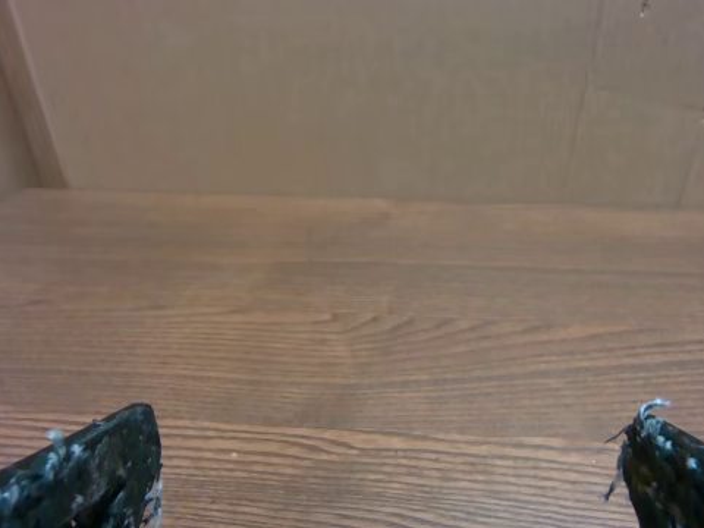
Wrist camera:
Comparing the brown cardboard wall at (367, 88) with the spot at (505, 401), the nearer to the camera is the spot at (505, 401).
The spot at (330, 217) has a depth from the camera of 23 inches.
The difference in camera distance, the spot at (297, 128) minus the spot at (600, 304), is 8 inches.
